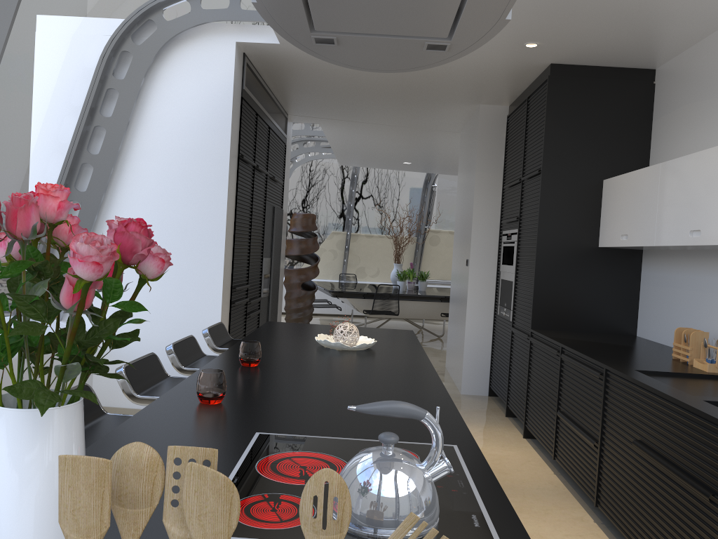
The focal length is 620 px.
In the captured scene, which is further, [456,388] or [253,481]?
[456,388]

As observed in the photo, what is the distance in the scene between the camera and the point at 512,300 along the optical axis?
545 centimetres

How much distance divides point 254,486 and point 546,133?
409cm

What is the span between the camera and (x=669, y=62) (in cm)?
453

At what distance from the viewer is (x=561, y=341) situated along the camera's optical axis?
4.17 meters

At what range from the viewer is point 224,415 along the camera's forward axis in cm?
190

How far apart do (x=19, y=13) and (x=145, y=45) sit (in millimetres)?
1140

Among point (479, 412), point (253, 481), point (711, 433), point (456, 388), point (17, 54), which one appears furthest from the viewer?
point (456, 388)

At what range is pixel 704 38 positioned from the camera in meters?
4.06

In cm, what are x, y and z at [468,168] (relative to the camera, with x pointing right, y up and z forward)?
(119, 110, 678)

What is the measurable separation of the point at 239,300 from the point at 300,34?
3.92m

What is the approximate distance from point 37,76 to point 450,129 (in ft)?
15.6

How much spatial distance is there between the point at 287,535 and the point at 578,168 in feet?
14.0

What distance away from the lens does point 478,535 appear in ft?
3.86

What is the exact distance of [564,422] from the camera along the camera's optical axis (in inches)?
155

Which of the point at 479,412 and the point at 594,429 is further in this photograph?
the point at 479,412

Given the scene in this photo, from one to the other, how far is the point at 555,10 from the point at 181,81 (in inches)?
107

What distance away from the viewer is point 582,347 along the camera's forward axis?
395cm

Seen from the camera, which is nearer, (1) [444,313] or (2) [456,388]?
(2) [456,388]

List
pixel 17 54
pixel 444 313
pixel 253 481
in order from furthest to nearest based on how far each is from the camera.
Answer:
pixel 444 313 → pixel 17 54 → pixel 253 481

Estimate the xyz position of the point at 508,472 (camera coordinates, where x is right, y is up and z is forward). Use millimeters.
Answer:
(974, -1321, 4047)

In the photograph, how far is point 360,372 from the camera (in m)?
2.70

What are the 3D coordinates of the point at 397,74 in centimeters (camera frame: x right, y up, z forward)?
(33, 166, 530)
